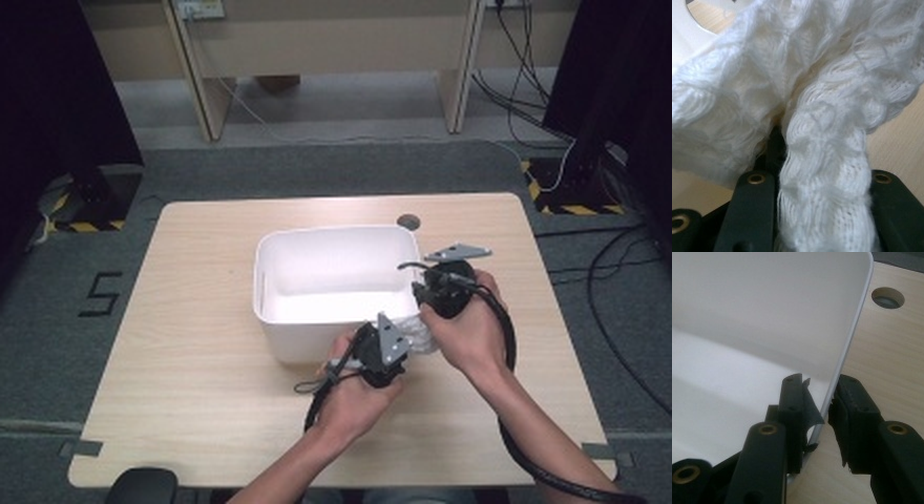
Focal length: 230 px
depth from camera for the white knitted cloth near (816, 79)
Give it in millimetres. ~80 mm
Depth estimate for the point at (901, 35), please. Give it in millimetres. ~81 mm
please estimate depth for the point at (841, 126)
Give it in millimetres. ~71 mm
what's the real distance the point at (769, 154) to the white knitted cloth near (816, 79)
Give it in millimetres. ~33 mm
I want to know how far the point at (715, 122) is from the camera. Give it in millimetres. ~76 mm
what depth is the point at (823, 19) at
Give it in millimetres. ~75 mm
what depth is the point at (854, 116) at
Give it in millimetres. ~73 mm
